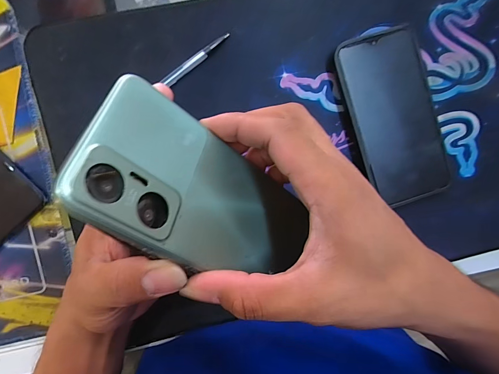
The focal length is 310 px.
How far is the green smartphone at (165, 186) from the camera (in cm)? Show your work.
Edge pixels: (84, 130), (291, 265)
Real span across the view ≈ 13.5 cm
Apparent span = √((291 − 84)² + (265 − 130)²) = 247 px
Distance = focal length × real span ÷ apparent span = 310 × 13.5 ÷ 247 = 16.9 cm
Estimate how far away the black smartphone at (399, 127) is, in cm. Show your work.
Edge pixels: (370, 34), (417, 198)
Real span across the view ≈ 15.7 cm
Apparent span = √((417 − 370)² + (198 − 34)²) = 171 px
Distance = focal length × real span ÷ apparent span = 310 × 15.7 ÷ 171 = 28.5 cm
